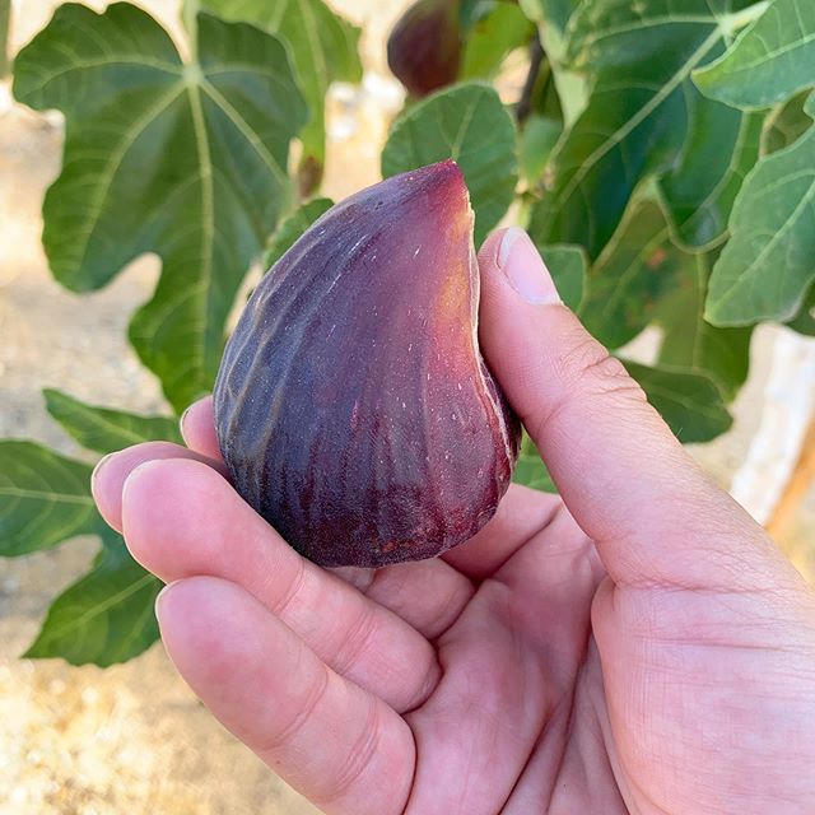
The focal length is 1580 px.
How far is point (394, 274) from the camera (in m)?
0.28
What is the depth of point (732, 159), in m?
0.36
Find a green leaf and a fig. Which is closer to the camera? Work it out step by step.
Green leaf: at (461, 141), depth: about 34.6 cm
Fig: at (371, 382), depth: about 28.3 cm
Compare the depths: 28.3 < 34.6
Closer to the camera: fig
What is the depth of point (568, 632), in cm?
36.3
